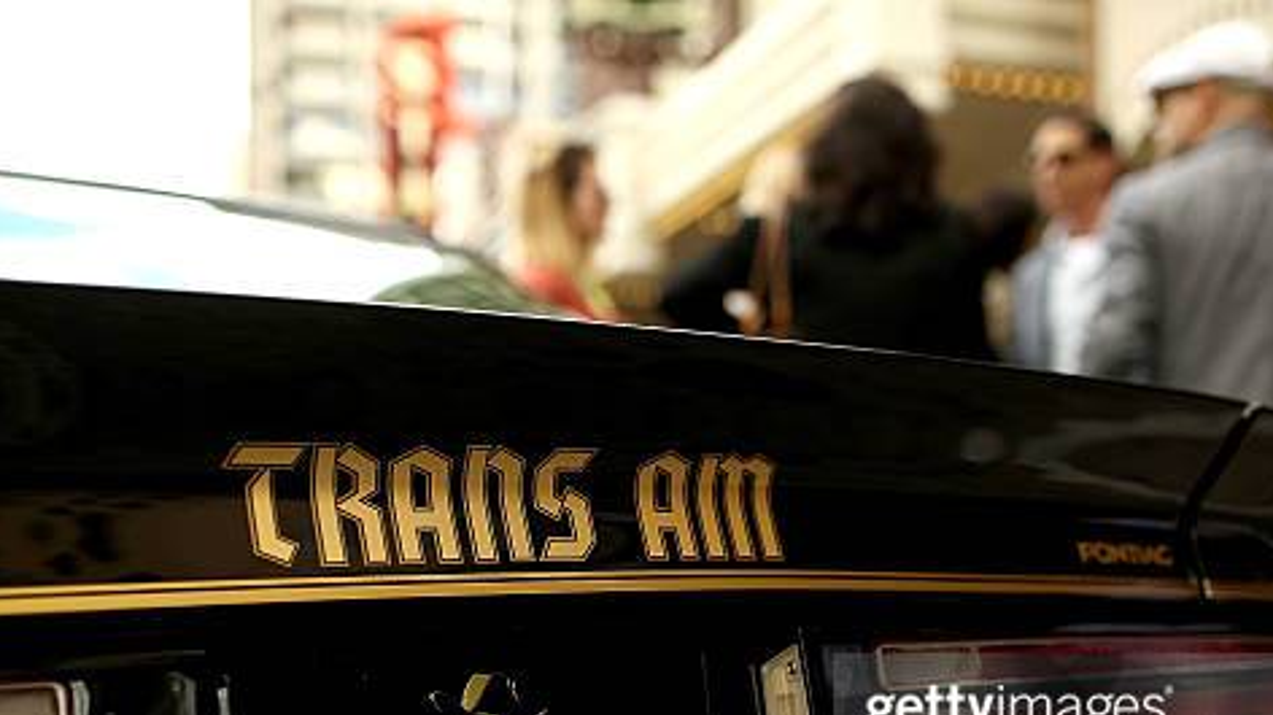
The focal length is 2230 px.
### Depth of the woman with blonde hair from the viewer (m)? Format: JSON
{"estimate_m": 4.10}

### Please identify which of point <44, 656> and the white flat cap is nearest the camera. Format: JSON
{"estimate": "point <44, 656>"}

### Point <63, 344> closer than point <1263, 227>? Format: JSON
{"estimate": true}

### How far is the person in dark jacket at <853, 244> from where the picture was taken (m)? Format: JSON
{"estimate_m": 3.52}

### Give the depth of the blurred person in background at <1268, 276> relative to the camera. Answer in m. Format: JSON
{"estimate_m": 3.42}

